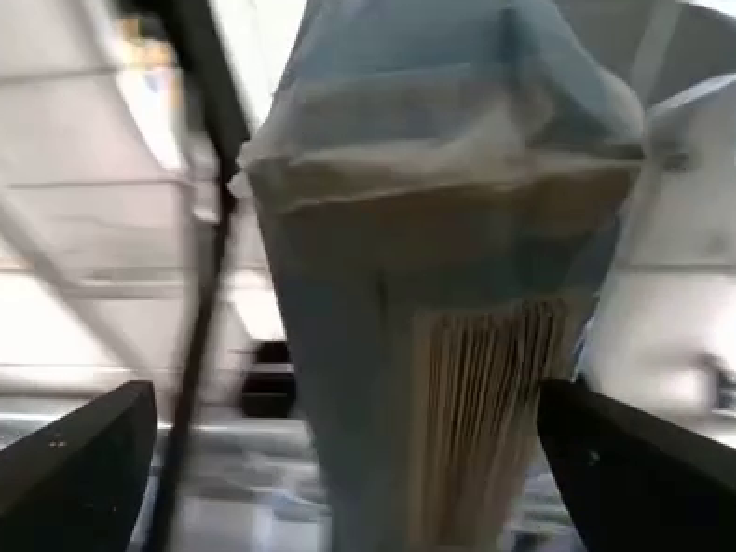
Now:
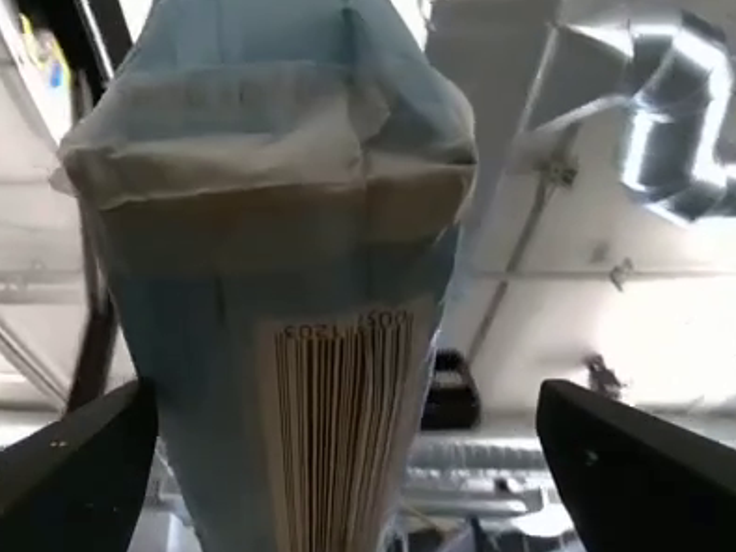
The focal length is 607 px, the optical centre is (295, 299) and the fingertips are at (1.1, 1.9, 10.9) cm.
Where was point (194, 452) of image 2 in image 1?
[340, 438]
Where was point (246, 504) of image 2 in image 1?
[384, 486]
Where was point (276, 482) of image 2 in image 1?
[416, 465]
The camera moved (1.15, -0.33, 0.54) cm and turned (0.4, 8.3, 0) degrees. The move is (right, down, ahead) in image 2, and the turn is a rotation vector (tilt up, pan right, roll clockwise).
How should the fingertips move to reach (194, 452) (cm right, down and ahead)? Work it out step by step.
Same point in image 1: (340, 438)
Lens distortion: small
With the camera's turn undone = (340, 438) rotated by (-0.4, -8.3, 0) degrees = (252, 442)
Shift in x = 252 - 194 = 58 px
Pixels from centre = 252 - 295 = -43 px
Depth = (focal length × move right - pixels from centre × move ahead) / shift = (607 × 1.15 - (-43) × 0.54) / 58 = (698.05 - (-23.22)) / 58 = 721.27 / 58 = 12.4 cm
Right of the camera = (x - centre x) × depth / focal length = (194 - 295) × 12.4 / 607 = -2.1 cm
Down from the camera = (y - centre y) × depth / focal length = (452 - 299) × 12.4 / 607 = 3.1 cm
From the fingertips = (right, down, depth) - fingertips = (-2.1, 3.1, 12.4) - (1.1, 1.9, 10.9) = (-3.2, 1.2, 1.5) cm
If I closed now, would that point be between the fingertips? maybe
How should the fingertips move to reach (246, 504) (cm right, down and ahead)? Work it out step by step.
Same point in image 1: (384, 486)
Lens distortion: small
With the camera's turn undone = (384, 486) rotated by (-0.4, -8.3, 0) degrees = (296, 489)
Shift in x = 296 - 246 = 50 px
Pixels from centre = 296 - 295 = 1 px
Depth = (focal length × move right - pixels from centre × move ahead) / shift = (607 × 1.15 - 1 × 0.54) / 50 = (698.05 - 0.54) / 50 = 697.51 / 50 = 14.0 cm
Right of the camera = (x - centre x) × depth / focal length = (246 - 295) × 14.0 / 607 = -1.1 cm
Down from the camera = (y - centre y) × depth / focal length = (504 - 299) × 14.0 / 607 = 4.7 cm
From the fingertips = (right, down, depth) - fingertips = (-1.1, 4.7, 14.0) - (1.1, 1.9, 10.9) = (-2.2, 2.8, 3.1) cm
If I closed now, would that point be between the fingertips? no
